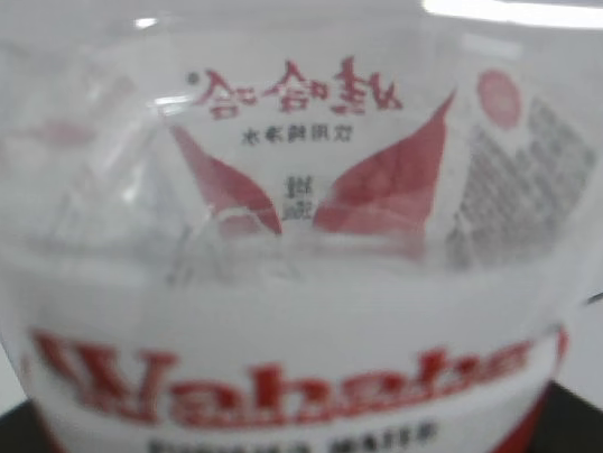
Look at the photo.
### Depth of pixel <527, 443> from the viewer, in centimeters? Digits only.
6.7

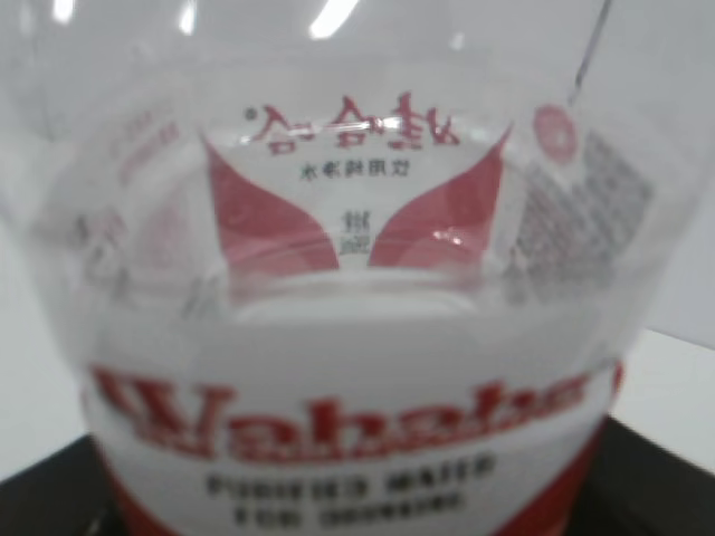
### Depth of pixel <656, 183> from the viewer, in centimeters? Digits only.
31.9

